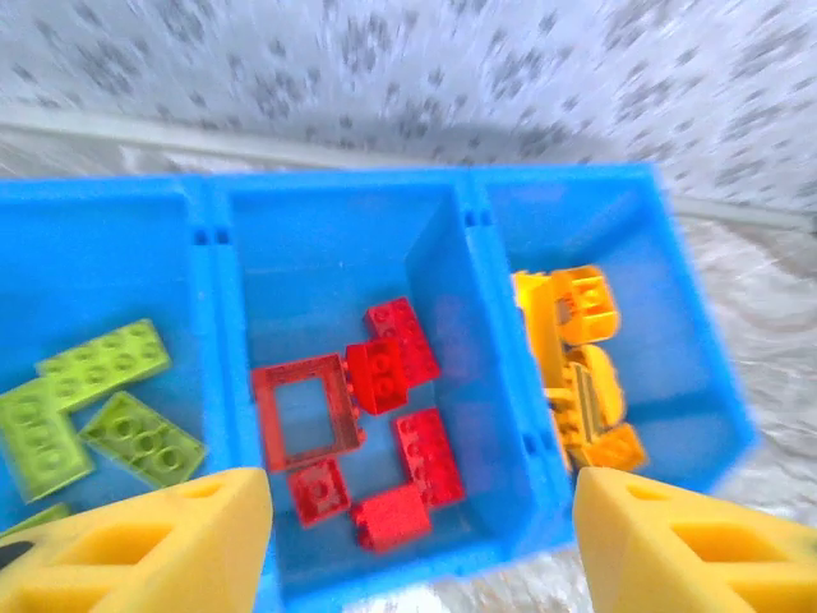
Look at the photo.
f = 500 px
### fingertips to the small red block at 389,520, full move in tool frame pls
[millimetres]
left: 18 mm, down: 180 mm and forward: 153 mm

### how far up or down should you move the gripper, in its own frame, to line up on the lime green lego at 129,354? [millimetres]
down: 87 mm

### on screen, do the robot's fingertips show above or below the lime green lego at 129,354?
below

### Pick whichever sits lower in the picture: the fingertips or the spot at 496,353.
the fingertips

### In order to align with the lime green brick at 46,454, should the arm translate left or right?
left

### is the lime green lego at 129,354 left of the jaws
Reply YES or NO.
YES

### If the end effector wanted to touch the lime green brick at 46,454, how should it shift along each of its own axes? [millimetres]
left: 215 mm, down: 127 mm and forward: 149 mm

